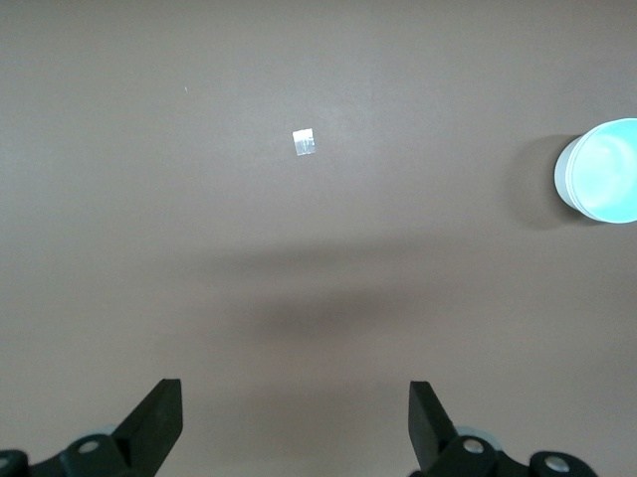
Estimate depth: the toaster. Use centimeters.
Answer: No toaster visible.
What depth would a depth sensor at the camera report for point (384, 406)? Use centimeters.
Answer: 55.9
Find a small pale square scrap and give the pixel.
Answer: (307, 143)
From where this photo was taken, how far away is point (171, 30)? Use centimeters.
Answer: 45.8
